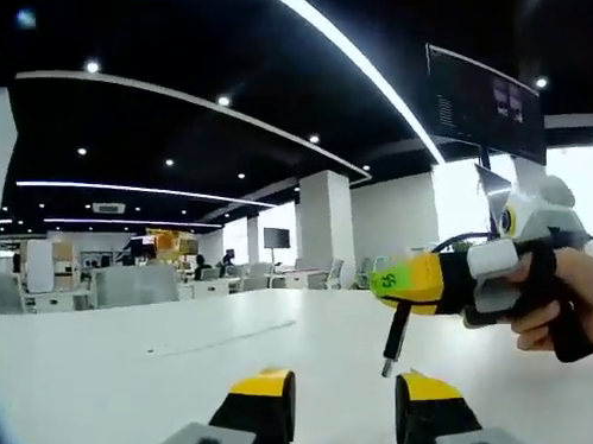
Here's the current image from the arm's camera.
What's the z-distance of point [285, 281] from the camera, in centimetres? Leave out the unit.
298.7

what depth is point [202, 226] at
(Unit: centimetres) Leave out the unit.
644.3

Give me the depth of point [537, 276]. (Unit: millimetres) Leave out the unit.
101

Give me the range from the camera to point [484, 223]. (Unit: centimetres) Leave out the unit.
363.2

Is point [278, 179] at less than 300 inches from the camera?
Yes.

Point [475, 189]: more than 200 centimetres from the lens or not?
Yes.

